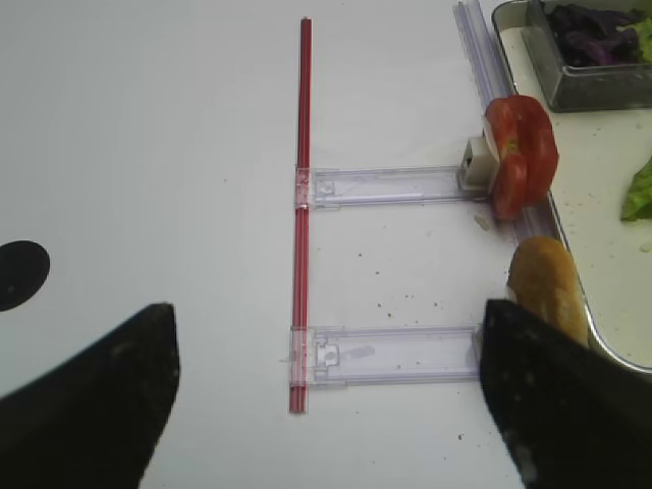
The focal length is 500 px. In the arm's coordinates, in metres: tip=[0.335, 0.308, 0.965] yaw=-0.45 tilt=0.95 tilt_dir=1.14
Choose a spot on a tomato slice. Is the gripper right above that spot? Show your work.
Tomato slice: at (510, 187)
Spot straight below the gripper: (334, 463)
Offset right in the image: about 0.124 m
Offset up in the image: about 0.162 m
Image right, in the arm's axes = (cos(yaw), sin(yaw)) = (cos(-0.45), sin(-0.45)) = (0.900, -0.435)
Image up, in the arm's axes = (-sin(yaw), cos(yaw)) = (0.435, 0.900)
Move = offset right * image right + offset up * image up = 0.124 * (0.900, -0.435) + 0.162 * (0.435, 0.900) = (0.182, 0.092) m
Goal = tip + move = (0.335, 0.308) + (0.182, 0.092) = (0.517, 0.400) m
Distance to move = sqrt(0.182^2 + 0.092^2) = 0.204 m
Lined up (within 0.02 m)? 0.204 >= 0.02, so no
